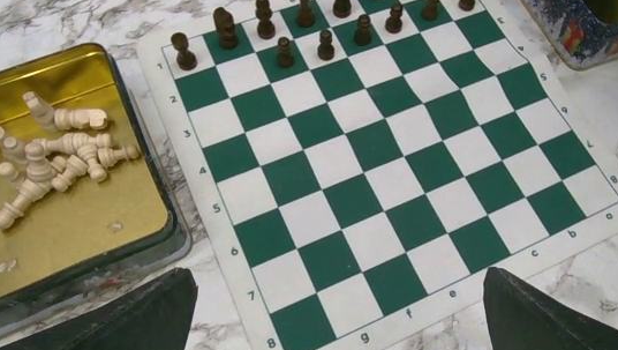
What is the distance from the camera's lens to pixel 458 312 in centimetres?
35.2

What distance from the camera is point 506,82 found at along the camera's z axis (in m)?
0.44

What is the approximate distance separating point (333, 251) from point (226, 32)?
21.3 centimetres

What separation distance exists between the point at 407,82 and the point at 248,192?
0.17 meters

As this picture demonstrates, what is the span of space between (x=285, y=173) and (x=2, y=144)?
20.7 centimetres

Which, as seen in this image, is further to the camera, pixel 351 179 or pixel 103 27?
pixel 103 27

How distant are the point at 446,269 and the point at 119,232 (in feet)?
0.81

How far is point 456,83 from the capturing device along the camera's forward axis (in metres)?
0.44

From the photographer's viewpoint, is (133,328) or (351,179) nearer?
(133,328)

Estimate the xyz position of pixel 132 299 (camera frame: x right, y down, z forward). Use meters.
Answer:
(-0.040, 0.028, 0.116)

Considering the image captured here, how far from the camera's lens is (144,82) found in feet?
1.49

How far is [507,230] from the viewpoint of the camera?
1.241 feet

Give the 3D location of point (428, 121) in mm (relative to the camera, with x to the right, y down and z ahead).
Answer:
(102, -45, 423)

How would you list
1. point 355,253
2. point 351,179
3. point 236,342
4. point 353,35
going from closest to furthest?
point 236,342 < point 355,253 < point 351,179 < point 353,35

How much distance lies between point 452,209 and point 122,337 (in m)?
0.32

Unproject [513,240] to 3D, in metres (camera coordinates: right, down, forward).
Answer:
(0.161, 0.051, 0.375)

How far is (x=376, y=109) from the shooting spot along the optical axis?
0.43 m

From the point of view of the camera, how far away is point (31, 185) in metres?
0.39

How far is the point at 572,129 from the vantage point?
0.42 meters

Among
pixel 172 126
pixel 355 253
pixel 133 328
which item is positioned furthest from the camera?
pixel 172 126

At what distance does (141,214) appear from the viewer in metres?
0.39

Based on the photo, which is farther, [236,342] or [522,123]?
[522,123]

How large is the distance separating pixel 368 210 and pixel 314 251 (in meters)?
0.05
